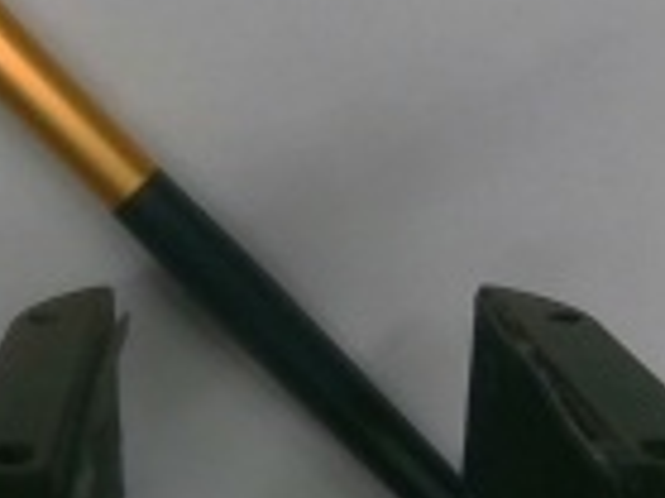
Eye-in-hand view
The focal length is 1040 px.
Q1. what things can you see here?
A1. a thin rod that's part gold and part dark, a pale grey surface, and two dark gripper fingers.

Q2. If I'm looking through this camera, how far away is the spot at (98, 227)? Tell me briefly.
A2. It's about 116 mm away.

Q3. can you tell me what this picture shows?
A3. it's a blurry close-up of a slim gold and dark green-black rod lying diagonally on a plain light grey surface, with a gripper's dark fingers at the lower left and right.

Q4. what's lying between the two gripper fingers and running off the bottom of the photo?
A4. a thin two-tone stick

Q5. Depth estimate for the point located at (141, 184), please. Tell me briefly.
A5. Estimated at 112 mm.

